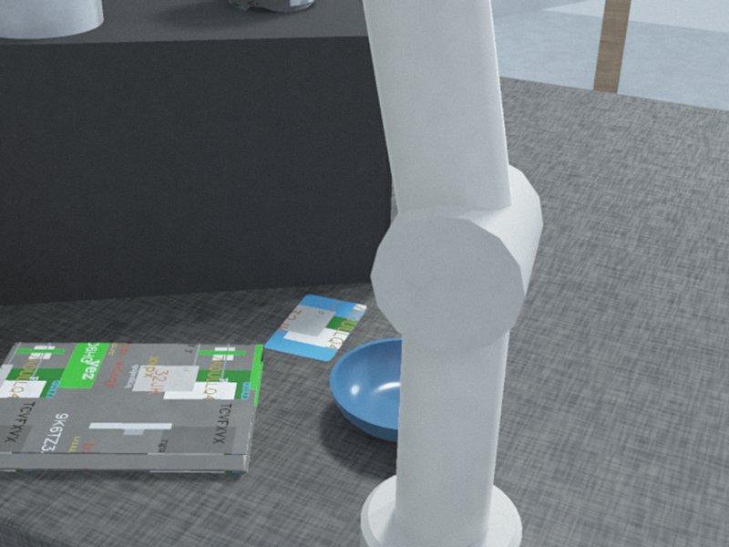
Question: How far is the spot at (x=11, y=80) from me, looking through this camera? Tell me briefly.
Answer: About 68.1 centimeters.

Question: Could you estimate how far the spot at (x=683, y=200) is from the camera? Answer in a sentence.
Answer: The camera is 97.0 centimeters from the spot at (x=683, y=200).

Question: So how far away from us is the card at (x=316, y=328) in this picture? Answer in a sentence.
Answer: I'd say 74.2 centimeters.

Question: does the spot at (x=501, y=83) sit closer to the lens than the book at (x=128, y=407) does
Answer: No.

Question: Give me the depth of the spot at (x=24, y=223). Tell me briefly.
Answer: Approximately 73.5 centimeters.

